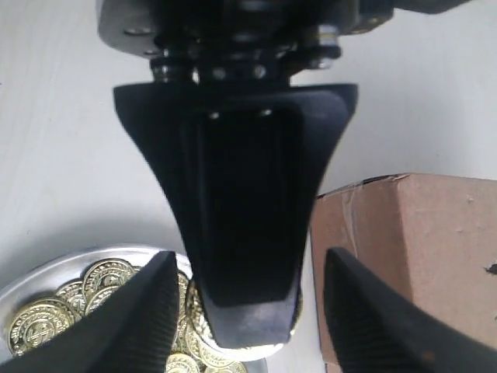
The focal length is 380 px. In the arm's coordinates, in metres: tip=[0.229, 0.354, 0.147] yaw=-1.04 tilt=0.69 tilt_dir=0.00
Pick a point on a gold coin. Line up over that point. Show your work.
Gold coin: pixel (109, 272)
Spot straight below the gripper: (252, 278)
Gap right in the image ~ -0.027 m
Gap up in the image ~ -0.005 m
Image right, in the arm's axes = (cos(yaw), sin(yaw)) = (cos(-1.04), sin(-1.04)) = (0.506, -0.862)
Image up, in the arm's axes = (-sin(yaw), cos(yaw)) = (0.862, 0.506)
Move = gap right * image right + gap up * image up = -0.027 * (0.506, -0.862) + (-0.005) * (0.862, 0.506) = (-0.018, 0.021) m
Goal = tip + move = (0.229, 0.354) + (-0.018, 0.021) = (0.211, 0.375) m
Length of the move = sqrt((-0.018)**2 + 0.021**2) = 0.028 m
Lined up to begin with (within 0.02 m)? 0.028 >= 0.02, so no
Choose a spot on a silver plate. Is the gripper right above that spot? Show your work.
Silver plate: pixel (45, 279)
Spot straight below the gripper: (252, 278)
Gap right in the image ~ -0.064 m
Gap up in the image ~ -0.009 m
Image right, in the arm's axes = (cos(yaw), sin(yaw)) = (cos(-1.04), sin(-1.04)) = (0.506, -0.862)
Image up, in the arm's axes = (-sin(yaw), cos(yaw)) = (0.862, 0.506)
Move = gap right * image right + gap up * image up = -0.064 * (0.506, -0.862) + (-0.009) * (0.862, 0.506) = (-0.040, 0.051) m
Goal = tip + move = (0.229, 0.354) + (-0.040, 0.051) = (0.189, 0.405) m
Length of the move = sqrt((-0.040)**2 + 0.051**2) = 0.065 m
Lined up (within 0.02 m)? 0.065 >= 0.02, so no
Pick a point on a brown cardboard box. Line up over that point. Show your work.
Brown cardboard box: pixel (422, 231)
Spot straight below the gripper: (252, 278)
Gap right in the image ~ 0.150 m
Gap up in the image ~ 0.026 m
Image right, in the arm's axes = (cos(yaw), sin(yaw)) = (cos(-1.04), sin(-1.04)) = (0.506, -0.862)
Image up, in the arm's axes = (-sin(yaw), cos(yaw)) = (0.862, 0.506)
Move = gap right * image right + gap up * image up = 0.150 * (0.506, -0.862) + 0.026 * (0.862, 0.506) = (0.098, -0.116) m
Goal = tip + move = (0.229, 0.354) + (0.098, -0.116) = (0.327, 0.238) m
Length of the move = sqrt(0.098**2 + (-0.116)**2) = 0.152 m
Lined up to begin with (within 0.02 m)? 0.152 >= 0.02, so no
